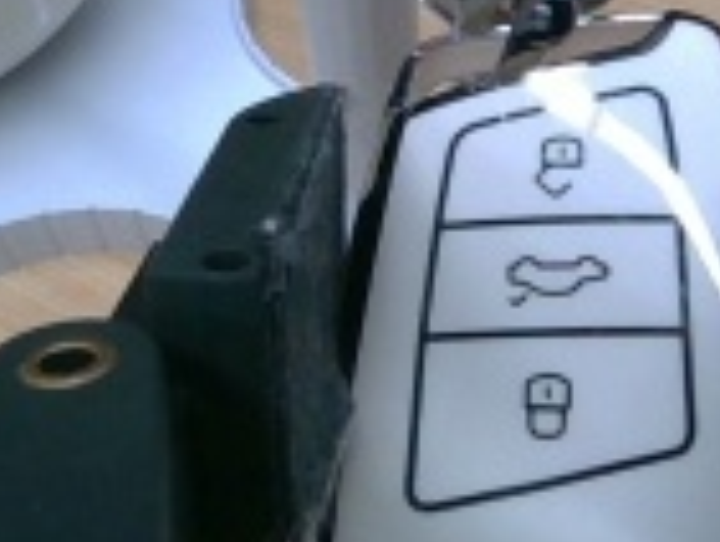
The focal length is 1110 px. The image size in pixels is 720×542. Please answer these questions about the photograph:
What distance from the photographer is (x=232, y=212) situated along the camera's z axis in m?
0.083

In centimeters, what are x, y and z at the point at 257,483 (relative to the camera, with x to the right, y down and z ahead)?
(-0.7, 1.4, 7.9)

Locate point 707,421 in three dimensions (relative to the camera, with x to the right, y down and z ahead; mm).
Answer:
(26, 11, 83)

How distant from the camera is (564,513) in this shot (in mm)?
82

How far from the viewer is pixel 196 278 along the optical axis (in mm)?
74

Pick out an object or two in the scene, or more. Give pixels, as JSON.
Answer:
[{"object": "key fob", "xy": [559, 396]}]

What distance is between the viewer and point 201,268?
0.076 meters

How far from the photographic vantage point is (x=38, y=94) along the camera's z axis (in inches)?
10.77

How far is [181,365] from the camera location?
76 millimetres

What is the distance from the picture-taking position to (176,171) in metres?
0.255

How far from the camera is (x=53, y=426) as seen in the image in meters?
0.067
